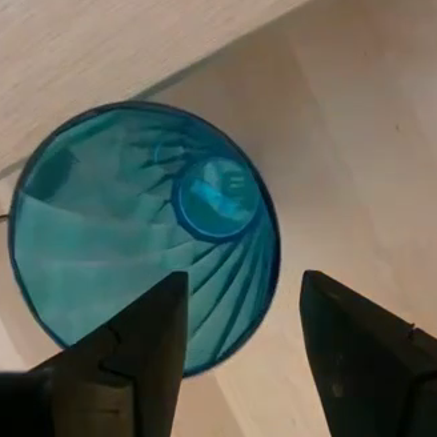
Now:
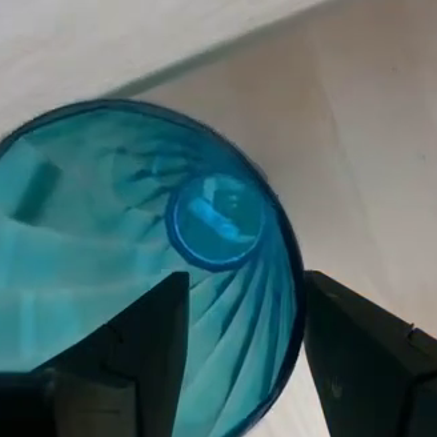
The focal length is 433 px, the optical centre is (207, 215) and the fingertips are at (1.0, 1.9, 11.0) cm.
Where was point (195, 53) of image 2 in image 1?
[192, 63]
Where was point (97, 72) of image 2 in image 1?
[115, 85]
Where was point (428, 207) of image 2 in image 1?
[406, 170]
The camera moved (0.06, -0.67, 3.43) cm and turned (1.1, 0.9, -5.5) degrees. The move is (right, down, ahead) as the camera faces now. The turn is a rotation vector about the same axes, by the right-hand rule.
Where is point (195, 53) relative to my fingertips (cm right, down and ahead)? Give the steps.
Match in image 1: (192, 63)
Lens distortion: small
Corrected for the turn = (192, 63) rotated by (-1.1, -0.9, 5.5) degrees = (199, 71)
Shift in y = 71 - 53 = 18 px
Pixels from centre = 71 - 215 = -144 px
Depth = (focal length × move down - pixels from centre × move ahead) / shift = (433 × (-0.67) - (-144) × 3.43) / 18 = (-290.11 - (-493.92)) / 18 = 203.81 / 18 = 11.3 cm
Right of the camera = (x - centre x) × depth / focal length = (195 - 207) × 11.3 / 433 = -0.3 cm
Down from the camera = (y - centre y) × depth / focal length = (53 - 215) × 11.3 / 433 = -4.2 cm
From the fingertips = (right, down, depth) - fingertips = (-0.3, -4.2, 11.3) - (1.0, 1.9, 11.0) = (-1.3, -6.1, 0.3) cm
If I closed now, would that point be between the fingertips? no
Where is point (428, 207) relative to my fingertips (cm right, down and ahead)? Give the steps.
Match in image 1: (406, 170)
Lens distortion: small
Corrected for the turn = (406, 170) rotated by (-1.1, -0.9, 5.5) degrees = (401, 197)
Shift in x = 401 - 428 = -27 px
Pixels from centre = 401 - 207 = 194 px
Depth = (focal length × move right - pixels from centre × move ahead) / shift = (433 × 0.06 - 194 × 3.43) / (-27) = (25.98 - 665.42) / (-27) = -639.44 / (-27) = 23.7 cm
Right of the camera = (x - centre x) × depth / focal length = (428 - 207) × 23.7 / 433 = 12.1 cm
Down from the camera = (y - centre y) × depth / focal length = (207 - 215) × 23.7 / 433 = -0.4 cm
From the fingertips = (right, down, depth) - fingertips = (12.1, -0.4, 23.7) - (1.0, 1.9, 11.0) = (11.1, -2.3, 12.7) cm
If I closed now, would that point be between the fingertips? no
